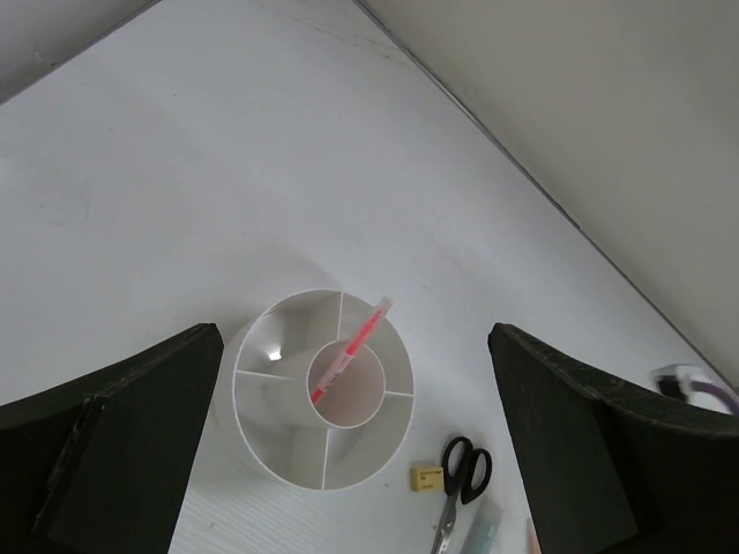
> Quick check: the small tan eraser or the thin pink pen, which is closer to the claw?
The thin pink pen.
> how far till the fingertips are even with the black-handled scissors
Around 56 mm.
> Camera view: the black-handled scissors left or right of the gripper?
Right.
